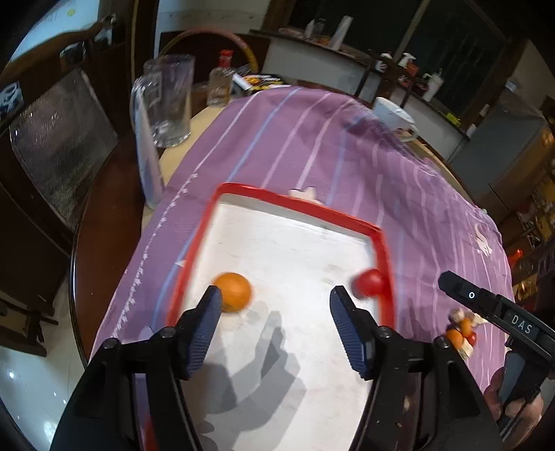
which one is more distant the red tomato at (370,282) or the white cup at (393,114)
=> the white cup
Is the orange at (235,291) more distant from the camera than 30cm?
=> no
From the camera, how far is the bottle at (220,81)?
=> 36.3cm
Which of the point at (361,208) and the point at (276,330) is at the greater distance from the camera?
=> the point at (361,208)
